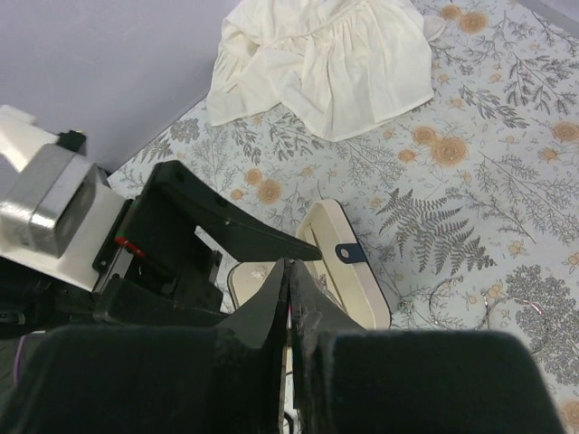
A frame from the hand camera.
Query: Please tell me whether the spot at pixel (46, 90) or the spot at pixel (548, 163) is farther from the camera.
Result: spot at pixel (46, 90)
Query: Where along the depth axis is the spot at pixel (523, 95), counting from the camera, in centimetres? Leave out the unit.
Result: 47.8
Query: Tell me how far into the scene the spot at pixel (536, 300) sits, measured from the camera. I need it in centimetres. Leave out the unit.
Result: 40.4
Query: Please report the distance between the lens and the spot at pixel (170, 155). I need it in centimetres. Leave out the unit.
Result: 63.5
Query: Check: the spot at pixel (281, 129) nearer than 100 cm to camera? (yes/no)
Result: yes
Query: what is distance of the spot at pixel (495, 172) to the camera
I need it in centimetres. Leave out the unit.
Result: 45.9
